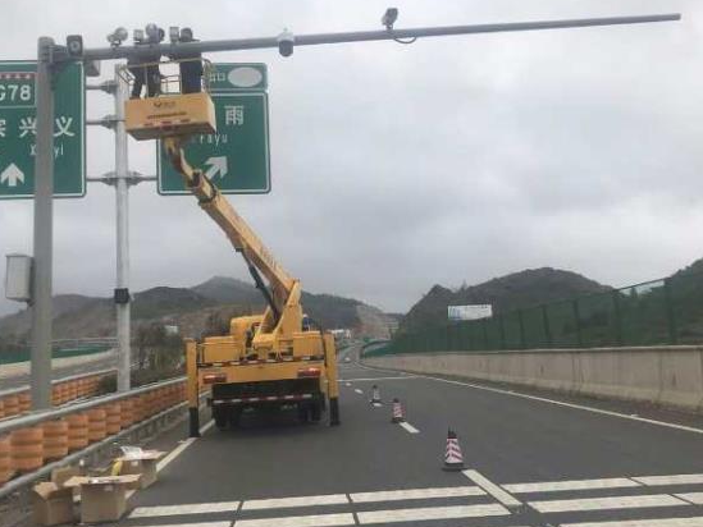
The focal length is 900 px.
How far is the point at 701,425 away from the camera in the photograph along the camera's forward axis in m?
14.5

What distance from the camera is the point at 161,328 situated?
161ft

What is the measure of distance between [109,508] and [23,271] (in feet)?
15.4

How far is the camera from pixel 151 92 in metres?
13.7

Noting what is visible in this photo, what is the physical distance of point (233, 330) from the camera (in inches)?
744

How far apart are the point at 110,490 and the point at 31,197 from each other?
706cm

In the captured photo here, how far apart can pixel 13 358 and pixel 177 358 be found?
32654mm

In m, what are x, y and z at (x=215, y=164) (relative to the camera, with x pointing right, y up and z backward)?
(-2.75, 2.01, -18.05)

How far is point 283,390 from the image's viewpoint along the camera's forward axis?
680 inches

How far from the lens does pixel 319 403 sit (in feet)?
57.0

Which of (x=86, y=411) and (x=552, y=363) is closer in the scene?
(x=86, y=411)

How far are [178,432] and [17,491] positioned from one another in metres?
8.43

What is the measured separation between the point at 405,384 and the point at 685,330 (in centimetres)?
1731

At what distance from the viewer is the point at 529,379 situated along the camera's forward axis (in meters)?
28.5

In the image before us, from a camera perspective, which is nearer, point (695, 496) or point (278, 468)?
point (695, 496)

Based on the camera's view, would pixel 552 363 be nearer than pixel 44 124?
No

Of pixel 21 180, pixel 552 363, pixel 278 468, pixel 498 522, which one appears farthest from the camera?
pixel 552 363

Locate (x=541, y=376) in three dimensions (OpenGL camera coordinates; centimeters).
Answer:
(564, -338, -2697)

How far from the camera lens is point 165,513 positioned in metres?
8.91

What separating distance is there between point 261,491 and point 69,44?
22.7 feet

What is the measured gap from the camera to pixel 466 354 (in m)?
39.6

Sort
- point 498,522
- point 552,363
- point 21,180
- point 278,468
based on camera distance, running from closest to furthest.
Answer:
point 498,522
point 278,468
point 21,180
point 552,363

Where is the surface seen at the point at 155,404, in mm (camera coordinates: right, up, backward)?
(-3979, -2874, -18046)
